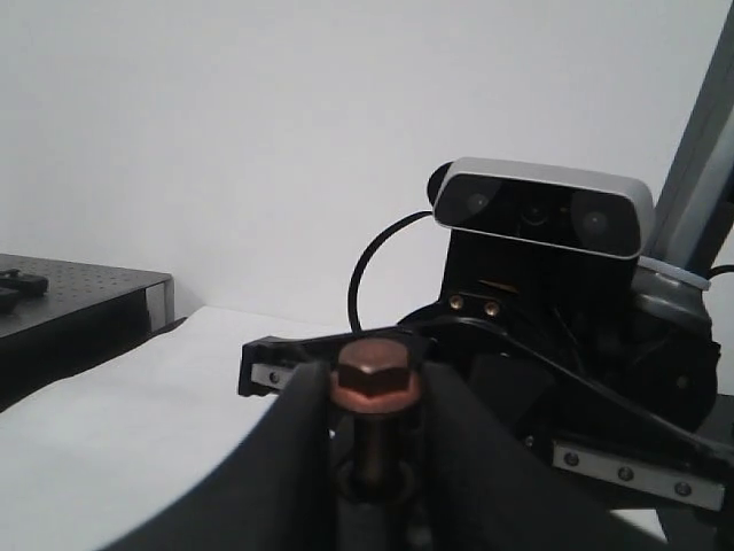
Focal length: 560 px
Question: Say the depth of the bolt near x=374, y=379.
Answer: Somewhere near 11.1 cm.

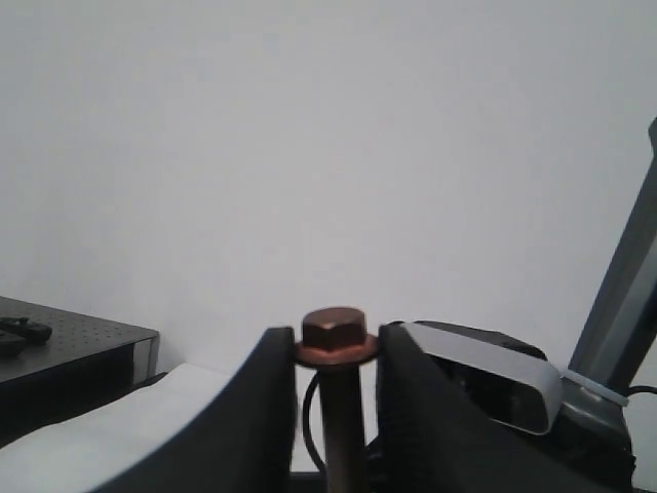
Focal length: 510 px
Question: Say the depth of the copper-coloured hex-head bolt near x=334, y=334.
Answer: Somewhere near 11.2 cm.

